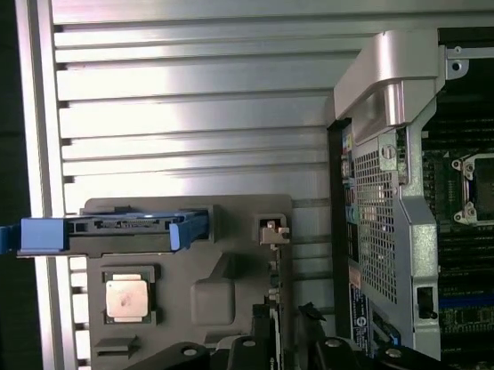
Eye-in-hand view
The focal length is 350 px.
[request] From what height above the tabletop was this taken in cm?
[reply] The camera is at 37.7 cm.
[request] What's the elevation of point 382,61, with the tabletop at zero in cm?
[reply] Its height is 16.3 cm.
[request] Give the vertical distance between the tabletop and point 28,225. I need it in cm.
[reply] It's 16.0 cm up.
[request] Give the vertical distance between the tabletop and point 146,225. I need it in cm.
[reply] Its height is 15.3 cm.
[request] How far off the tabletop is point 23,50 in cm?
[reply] Its height is 0.0 cm.
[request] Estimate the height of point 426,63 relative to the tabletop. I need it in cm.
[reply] Its height is 16.7 cm.
